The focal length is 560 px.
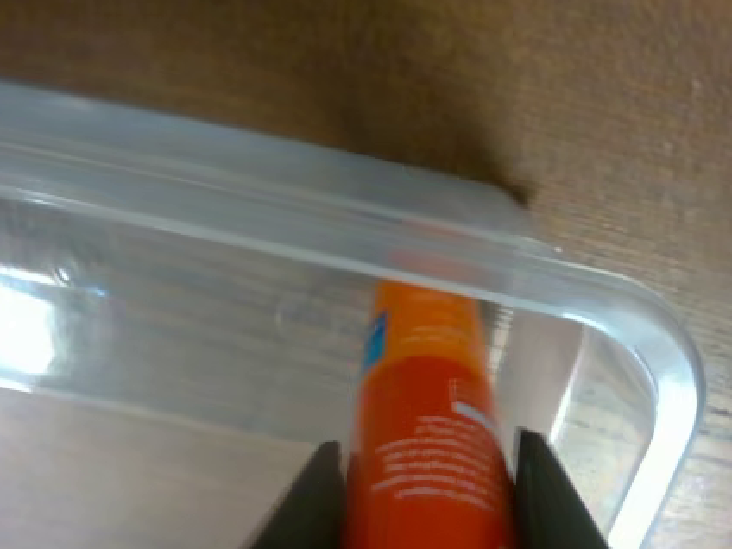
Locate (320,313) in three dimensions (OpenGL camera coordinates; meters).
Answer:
(-0.015, -0.013, -0.196)

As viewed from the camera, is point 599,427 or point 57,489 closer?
point 599,427

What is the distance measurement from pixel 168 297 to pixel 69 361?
0.05 metres

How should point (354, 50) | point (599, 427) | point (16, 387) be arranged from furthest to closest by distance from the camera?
point (16, 387) → point (599, 427) → point (354, 50)

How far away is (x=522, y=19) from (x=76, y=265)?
16.7 centimetres

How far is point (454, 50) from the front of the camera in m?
0.16

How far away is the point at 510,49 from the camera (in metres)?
0.16

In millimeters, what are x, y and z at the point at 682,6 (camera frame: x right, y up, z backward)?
(87, 74, -147)

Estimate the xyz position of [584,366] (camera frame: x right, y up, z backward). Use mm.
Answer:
(76, -32, -190)

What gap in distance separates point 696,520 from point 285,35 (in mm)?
226

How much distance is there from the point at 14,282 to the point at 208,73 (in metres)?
0.11

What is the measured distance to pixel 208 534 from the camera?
0.24m

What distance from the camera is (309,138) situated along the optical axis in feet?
0.57

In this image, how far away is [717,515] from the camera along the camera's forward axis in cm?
20.5

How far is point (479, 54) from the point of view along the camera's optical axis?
159 mm

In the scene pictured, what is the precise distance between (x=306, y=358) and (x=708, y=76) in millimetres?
155

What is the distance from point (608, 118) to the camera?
0.16m

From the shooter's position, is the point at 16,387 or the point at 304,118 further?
the point at 16,387

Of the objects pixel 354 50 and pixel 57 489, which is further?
pixel 57 489

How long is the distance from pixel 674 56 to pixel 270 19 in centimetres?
11.6

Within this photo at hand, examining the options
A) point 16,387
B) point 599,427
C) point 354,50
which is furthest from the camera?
point 16,387

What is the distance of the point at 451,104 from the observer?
165mm

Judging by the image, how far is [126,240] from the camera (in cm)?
19.5
